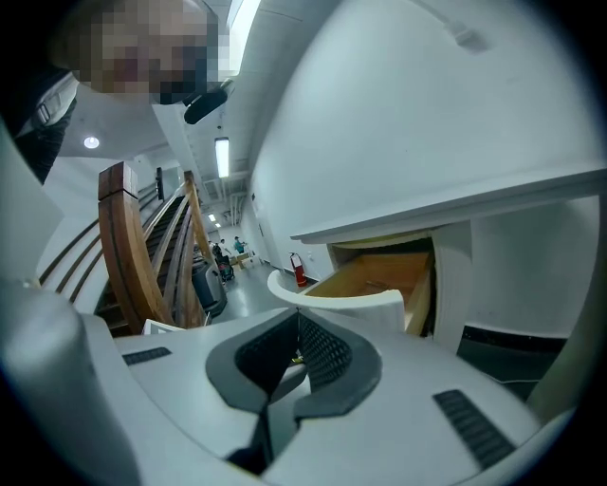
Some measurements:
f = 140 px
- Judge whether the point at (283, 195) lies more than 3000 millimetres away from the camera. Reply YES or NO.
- NO
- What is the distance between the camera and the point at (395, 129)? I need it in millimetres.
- The range from the camera to the point at (395, 129) is 497 millimetres.
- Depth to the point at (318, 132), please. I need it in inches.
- The distance between the lens and the point at (318, 132) is 36.9 inches.
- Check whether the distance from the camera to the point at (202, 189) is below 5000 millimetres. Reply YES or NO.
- YES
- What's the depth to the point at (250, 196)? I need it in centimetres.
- Seen from the camera, the point at (250, 196) lies at a depth of 352.1 centimetres.
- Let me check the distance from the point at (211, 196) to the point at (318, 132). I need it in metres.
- Between the point at (211, 196) and the point at (318, 132), the distance is 4.078 metres.
